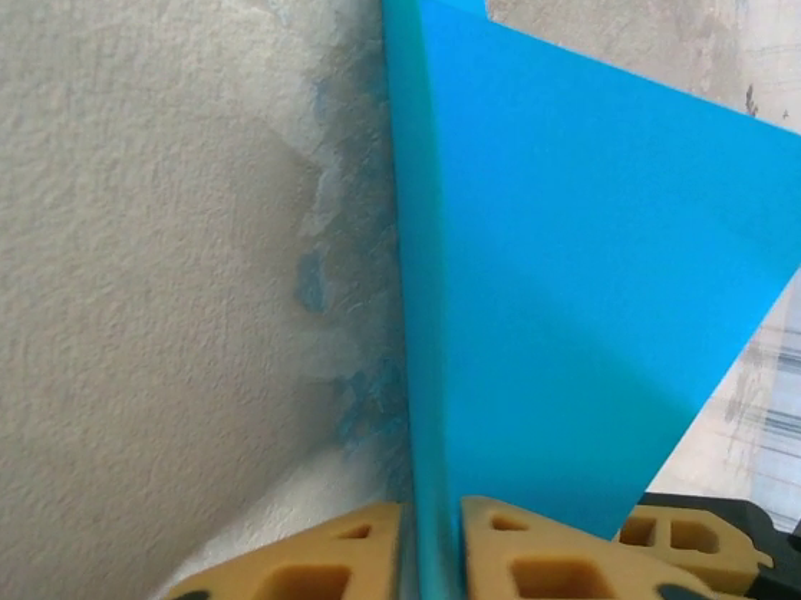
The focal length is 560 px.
Q: how far left-right is the plane at pixel 600,264 relative to the hand
Answer in mm. Use signs: + is right.
A: +32
Q: In the gripper's frame, what's the up/down move from the current aim to the plane at pixel 600,264? Answer in mm. Count down as positive.
A: -35
Q: What advance is still needed to bring the fingertips level with the plane at pixel 600,264? Answer in mm.
A: 28
